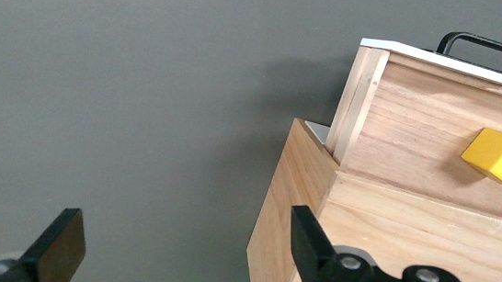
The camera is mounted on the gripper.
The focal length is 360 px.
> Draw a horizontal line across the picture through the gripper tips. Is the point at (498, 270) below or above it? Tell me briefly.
The point at (498, 270) appears below the gripper tips in the picture.
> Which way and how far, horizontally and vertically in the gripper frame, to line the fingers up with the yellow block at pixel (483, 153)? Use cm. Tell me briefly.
Move the gripper 32.9 centimetres right and 2.8 centimetres down.
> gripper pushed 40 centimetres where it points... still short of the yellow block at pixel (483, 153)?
No.
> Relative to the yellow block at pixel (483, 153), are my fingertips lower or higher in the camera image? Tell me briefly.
The fingertips are lower in the camera image.
